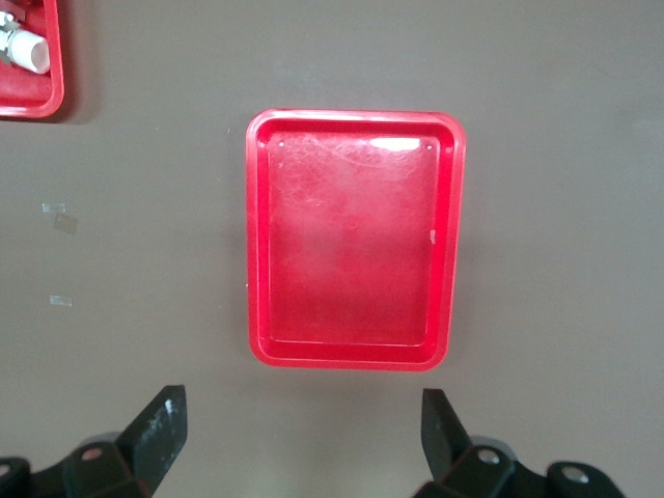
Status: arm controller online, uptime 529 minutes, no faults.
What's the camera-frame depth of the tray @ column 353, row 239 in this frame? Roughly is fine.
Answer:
536 millimetres
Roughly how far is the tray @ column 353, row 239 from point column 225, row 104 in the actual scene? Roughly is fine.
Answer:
238 millimetres
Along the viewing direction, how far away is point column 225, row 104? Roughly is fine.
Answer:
507 millimetres
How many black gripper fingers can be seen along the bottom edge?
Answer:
Two
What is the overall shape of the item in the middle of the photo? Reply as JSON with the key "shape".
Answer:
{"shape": "rounded rectangle"}
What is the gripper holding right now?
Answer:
Nothing
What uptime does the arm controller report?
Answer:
529 minutes
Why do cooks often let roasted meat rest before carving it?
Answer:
Resting helps the meat hold on to its juices when it is cut.
